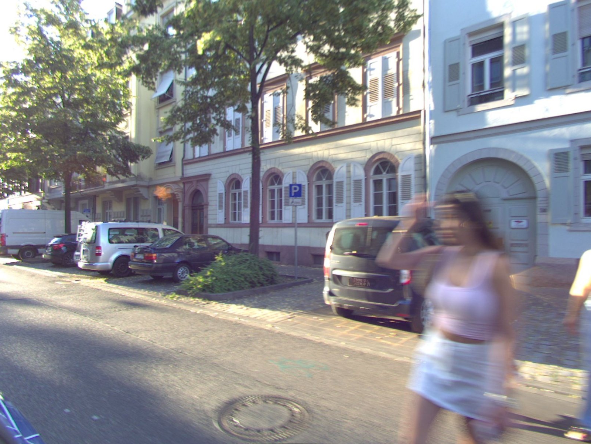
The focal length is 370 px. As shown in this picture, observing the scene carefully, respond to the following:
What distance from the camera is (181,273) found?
11.0 metres

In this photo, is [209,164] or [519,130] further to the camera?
[209,164]

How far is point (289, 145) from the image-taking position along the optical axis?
15.7m

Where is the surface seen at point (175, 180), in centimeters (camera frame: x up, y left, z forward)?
(232, 693, 2118)

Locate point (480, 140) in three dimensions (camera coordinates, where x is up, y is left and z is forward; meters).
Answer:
(2.33, -5.41, 10.80)

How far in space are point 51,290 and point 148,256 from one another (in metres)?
2.56

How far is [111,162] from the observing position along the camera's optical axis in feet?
55.1

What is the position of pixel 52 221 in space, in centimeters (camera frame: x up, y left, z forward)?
(4, 1319, 1994)

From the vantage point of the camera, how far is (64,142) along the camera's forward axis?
19545 millimetres

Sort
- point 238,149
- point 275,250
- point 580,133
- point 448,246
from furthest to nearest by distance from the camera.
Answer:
point 238,149 → point 275,250 → point 580,133 → point 448,246

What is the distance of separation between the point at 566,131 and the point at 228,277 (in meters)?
9.32

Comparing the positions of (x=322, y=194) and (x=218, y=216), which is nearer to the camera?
(x=322, y=194)

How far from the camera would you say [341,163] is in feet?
46.0

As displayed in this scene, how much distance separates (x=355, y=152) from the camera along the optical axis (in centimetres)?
1361

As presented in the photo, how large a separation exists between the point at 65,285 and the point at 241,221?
8344mm

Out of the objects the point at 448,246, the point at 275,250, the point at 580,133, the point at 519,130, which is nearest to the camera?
the point at 448,246

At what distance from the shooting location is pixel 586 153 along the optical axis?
9.42m

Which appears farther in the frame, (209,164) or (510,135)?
(209,164)

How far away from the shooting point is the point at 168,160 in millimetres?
21648

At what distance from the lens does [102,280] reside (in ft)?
39.5

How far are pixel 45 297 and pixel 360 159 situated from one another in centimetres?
1036

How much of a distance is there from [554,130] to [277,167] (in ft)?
32.6

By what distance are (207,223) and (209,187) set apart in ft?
6.01
